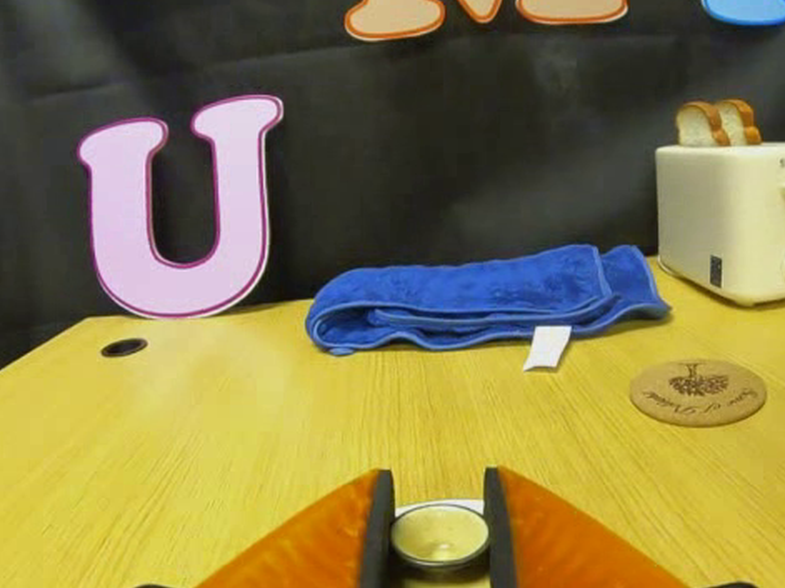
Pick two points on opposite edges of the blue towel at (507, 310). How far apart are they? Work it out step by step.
Actual size ~ 32.1 cm
Endpoints: (309, 333), (659, 294)
Size in the image = sqrt((659 - 309)**2 + (333 - 294)**2) = 352 px
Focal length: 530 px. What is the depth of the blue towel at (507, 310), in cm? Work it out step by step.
Distance from the camera = focal length * actual size / size in the image = 530 * 32.1 / 352 = 48.3 cm
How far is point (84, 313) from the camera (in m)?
0.58
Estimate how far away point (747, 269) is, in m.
0.42
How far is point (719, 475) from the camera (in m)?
0.23
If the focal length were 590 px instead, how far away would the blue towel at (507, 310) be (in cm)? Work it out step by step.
Distance from the camera = focal length * actual size / size in the image = 590 * 32.1 / 352 = 53.8 cm
